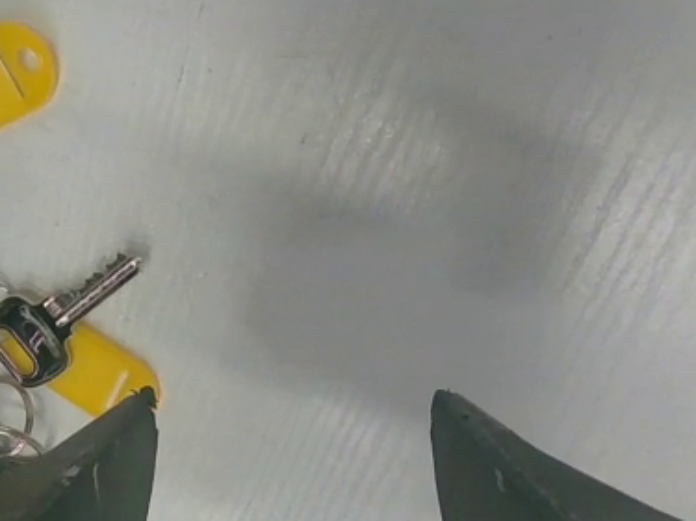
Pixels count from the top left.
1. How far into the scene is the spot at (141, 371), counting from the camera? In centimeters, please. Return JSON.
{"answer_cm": 19}
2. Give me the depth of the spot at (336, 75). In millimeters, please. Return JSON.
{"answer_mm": 168}
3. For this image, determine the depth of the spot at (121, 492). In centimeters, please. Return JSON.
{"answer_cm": 11}
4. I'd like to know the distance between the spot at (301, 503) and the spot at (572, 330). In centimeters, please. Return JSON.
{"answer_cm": 8}
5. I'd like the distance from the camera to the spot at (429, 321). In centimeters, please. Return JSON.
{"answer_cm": 17}
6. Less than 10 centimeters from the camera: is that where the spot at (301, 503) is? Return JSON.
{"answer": false}
